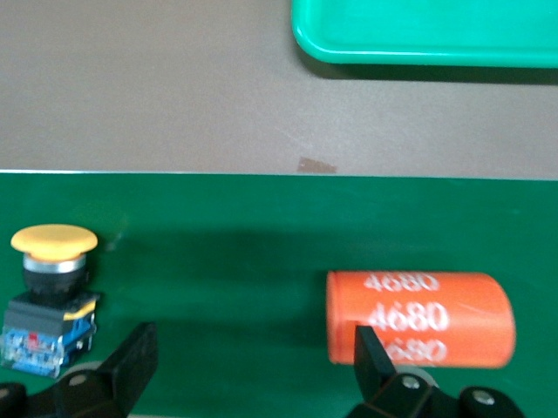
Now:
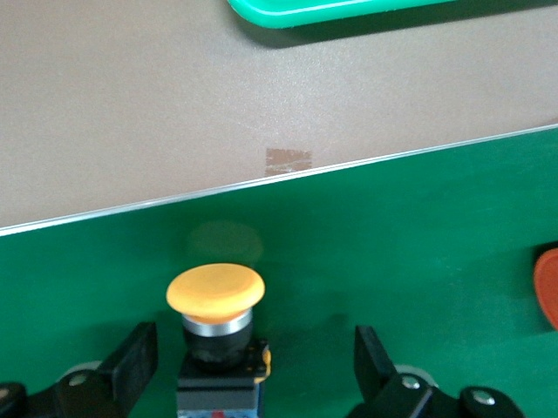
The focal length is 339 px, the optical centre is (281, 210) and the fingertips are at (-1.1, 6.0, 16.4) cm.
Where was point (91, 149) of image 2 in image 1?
[161, 129]
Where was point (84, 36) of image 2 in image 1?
[178, 42]
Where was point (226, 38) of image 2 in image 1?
[286, 63]
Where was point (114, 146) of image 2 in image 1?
[179, 130]
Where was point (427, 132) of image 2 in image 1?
[439, 170]
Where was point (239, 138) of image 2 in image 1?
[280, 144]
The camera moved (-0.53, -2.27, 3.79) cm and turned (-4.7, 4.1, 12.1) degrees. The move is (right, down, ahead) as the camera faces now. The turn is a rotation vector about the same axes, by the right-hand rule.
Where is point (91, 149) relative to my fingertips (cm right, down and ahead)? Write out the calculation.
In image 1: (161, 129)
Lens distortion: small
With the camera's turn undone = (161, 129) rotated by (4.7, -4.1, -12.1) degrees = (112, 127)
Shift in y = 127 - 149 = -22 px
Pixels from centre = 127 - 210 = -83 px
Depth = (focal length * move down - pixels from centre * move ahead) / shift = (339 * (-2.27) - (-83) * 3.79) / (-22) = (-769.53 - (-314.57)) / (-22) = -454.96 / (-22) = 20.7 cm
Right of the camera = (x - centre x) * depth / focal length = (91 - 281) * 20.7 / 339 = -11.6 cm
Down from the camera = (y - centre y) * depth / focal length = (149 - 210) * 20.7 / 339 = -3.7 cm
From the fingertips = (right, down, depth) - fingertips = (-11.6, -3.7, 20.7) - (-1.1, 6.0, 16.4) = (-10.5, -9.7, 4.3) cm
Between the fingers? no
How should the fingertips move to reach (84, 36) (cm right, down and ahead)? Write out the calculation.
In image 1: (178, 42)
Lens distortion: small
With the camera's turn undone = (178, 42) rotated by (4.7, -4.1, -12.1) degrees = (107, 31)
Shift in x = 107 - 84 = 23 px
Pixels from centre = 107 - 281 = -174 px
Depth = (focal length * move right - pixels from centre * move ahead) / shift = (339 * (-0.53) - (-174) * 3.79) / 23 = (-179.67 - (-659.46)) / 23 = 479.79 / 23 = 20.9 cm
Right of the camera ≈ -12.4 cm
Down from the camera ≈ -11.0 cm
From the fingertips = (right, down, depth) - fingertips = (-12.4, -11.0, 20.9) - (-1.1, 6.0, 16.4) = (-11.3, -17.0, 4.5) cm
Between the fingers? no
